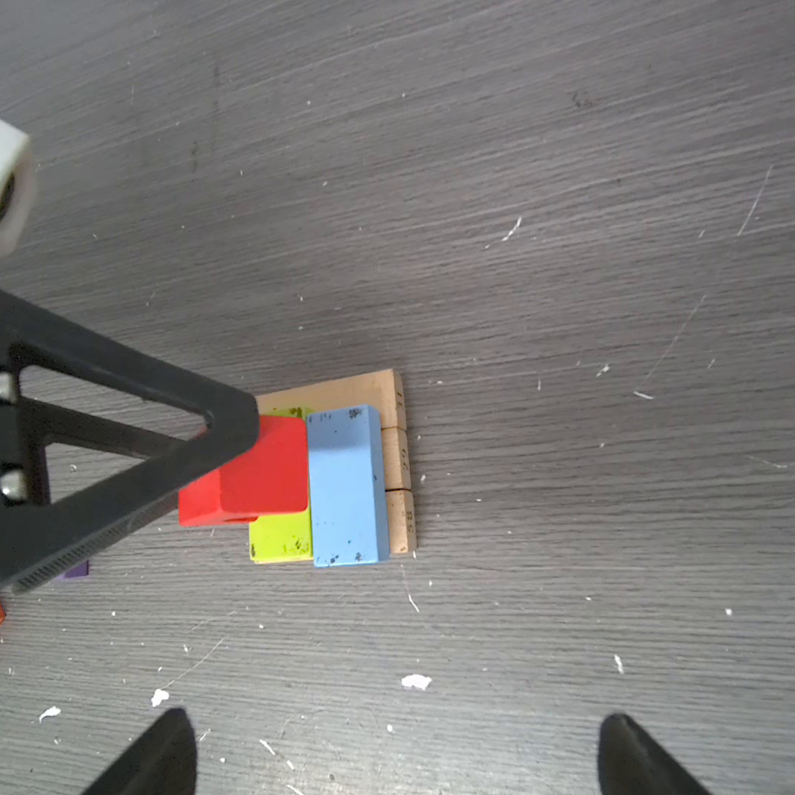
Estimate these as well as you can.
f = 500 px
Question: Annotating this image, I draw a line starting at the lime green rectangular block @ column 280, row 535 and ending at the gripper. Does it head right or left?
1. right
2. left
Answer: 1

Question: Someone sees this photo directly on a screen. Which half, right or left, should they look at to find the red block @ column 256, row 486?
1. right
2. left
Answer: 2

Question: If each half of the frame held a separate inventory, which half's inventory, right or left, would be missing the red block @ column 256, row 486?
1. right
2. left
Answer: 1

